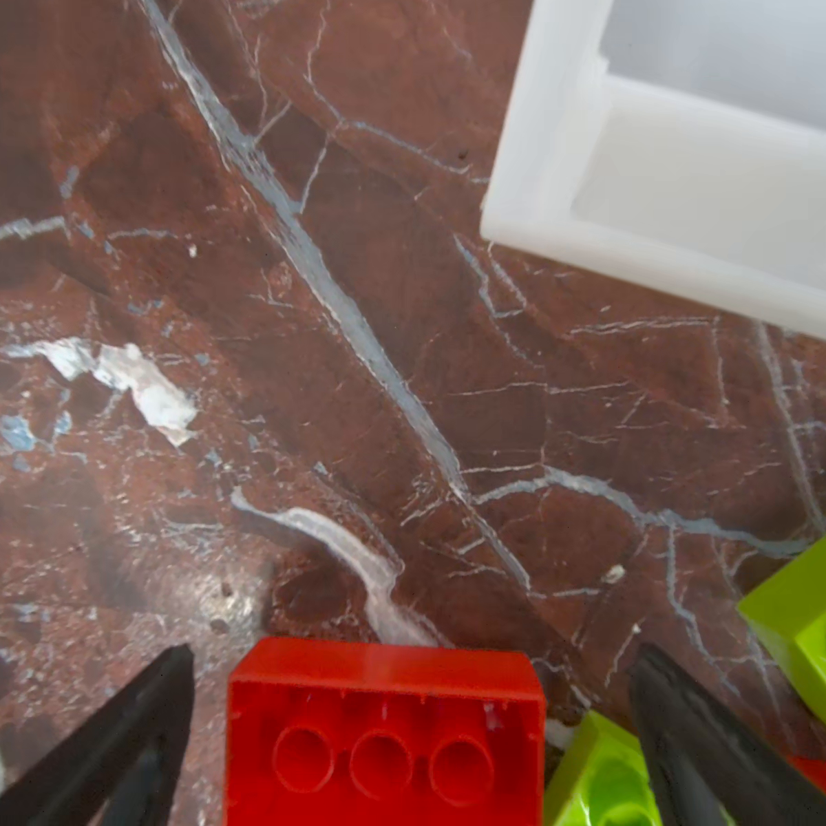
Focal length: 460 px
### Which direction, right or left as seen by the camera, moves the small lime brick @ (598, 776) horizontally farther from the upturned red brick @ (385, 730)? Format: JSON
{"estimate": "right"}

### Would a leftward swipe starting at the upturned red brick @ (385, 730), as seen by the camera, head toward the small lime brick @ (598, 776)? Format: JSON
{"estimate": "no"}

